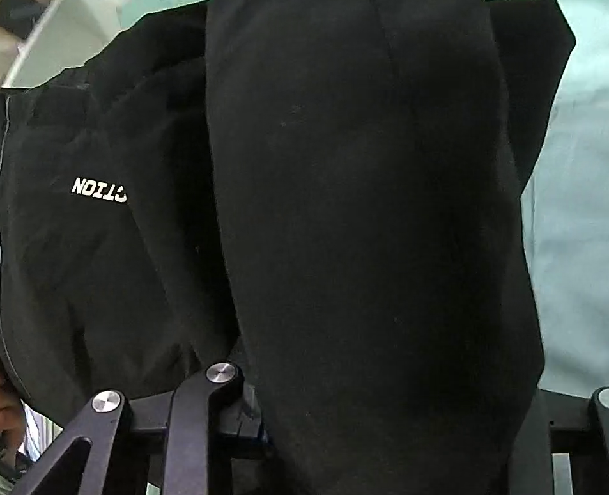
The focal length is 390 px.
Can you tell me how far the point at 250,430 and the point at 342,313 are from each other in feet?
0.114

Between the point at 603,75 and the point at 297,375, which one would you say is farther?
the point at 603,75

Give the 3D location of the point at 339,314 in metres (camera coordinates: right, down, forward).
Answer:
(0.005, 0.011, 0.062)

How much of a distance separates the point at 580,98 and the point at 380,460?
0.297m

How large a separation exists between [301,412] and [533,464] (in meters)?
0.041

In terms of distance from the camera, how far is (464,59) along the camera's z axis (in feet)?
0.188

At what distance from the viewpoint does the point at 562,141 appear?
0.237 meters

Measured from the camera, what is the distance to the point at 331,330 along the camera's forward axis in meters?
0.063

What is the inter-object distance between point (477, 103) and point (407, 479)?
6.4cm

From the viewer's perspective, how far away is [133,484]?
6.4 centimetres

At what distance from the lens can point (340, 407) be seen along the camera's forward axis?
6.1 cm

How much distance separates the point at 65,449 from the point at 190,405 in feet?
0.096

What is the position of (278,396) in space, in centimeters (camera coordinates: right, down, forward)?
(-0.5, 2.7, 6.9)

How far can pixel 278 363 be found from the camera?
6.8cm

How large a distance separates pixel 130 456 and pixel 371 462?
0.048m

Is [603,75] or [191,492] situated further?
[603,75]

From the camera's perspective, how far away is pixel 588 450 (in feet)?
0.181

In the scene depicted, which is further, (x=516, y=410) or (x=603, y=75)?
(x=603, y=75)

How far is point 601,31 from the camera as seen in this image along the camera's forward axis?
0.712 feet

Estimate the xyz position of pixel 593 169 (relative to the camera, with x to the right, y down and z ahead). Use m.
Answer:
(0.201, -0.050, 0.218)

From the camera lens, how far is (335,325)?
62 mm
